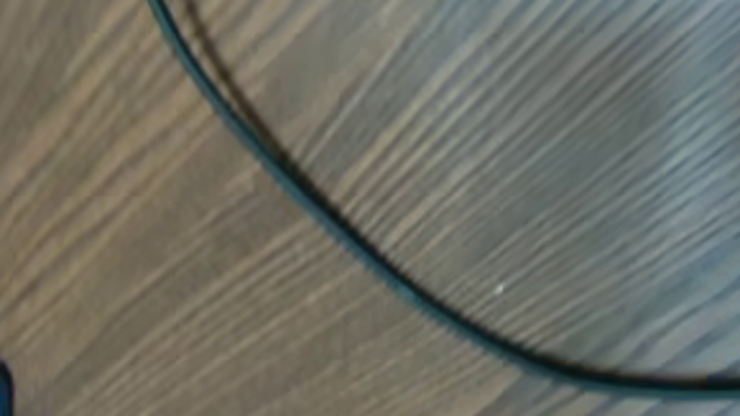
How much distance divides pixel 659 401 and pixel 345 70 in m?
0.120

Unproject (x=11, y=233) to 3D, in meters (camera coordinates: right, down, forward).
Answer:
(-0.141, 0.010, 0.319)

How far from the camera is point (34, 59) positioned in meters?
0.282

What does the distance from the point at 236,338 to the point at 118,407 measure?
0.075m

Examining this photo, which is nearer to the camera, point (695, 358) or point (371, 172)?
point (695, 358)

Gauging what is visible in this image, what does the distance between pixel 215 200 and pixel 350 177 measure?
52 millimetres

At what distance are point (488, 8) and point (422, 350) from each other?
0.102 metres

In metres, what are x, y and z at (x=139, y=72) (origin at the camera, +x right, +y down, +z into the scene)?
(-0.075, -0.044, 0.262)

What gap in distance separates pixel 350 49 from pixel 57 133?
0.124 metres

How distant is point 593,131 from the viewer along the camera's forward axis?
0.666 ft

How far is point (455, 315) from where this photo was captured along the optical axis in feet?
0.781

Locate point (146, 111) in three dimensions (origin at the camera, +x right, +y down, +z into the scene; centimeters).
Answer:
(-7.3, -3.2, 26.6)

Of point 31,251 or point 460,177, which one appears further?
point 31,251

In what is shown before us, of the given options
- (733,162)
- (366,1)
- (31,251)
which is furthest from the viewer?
(31,251)

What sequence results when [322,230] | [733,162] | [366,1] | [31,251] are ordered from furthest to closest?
[31,251] → [322,230] → [366,1] → [733,162]

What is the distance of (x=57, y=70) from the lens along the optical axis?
0.278 m

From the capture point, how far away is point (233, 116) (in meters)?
0.248

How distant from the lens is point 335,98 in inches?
9.15

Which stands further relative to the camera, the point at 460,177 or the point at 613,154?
the point at 460,177

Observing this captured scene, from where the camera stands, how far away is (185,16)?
0.808 feet

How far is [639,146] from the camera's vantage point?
0.655 feet

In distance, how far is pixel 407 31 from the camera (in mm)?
216
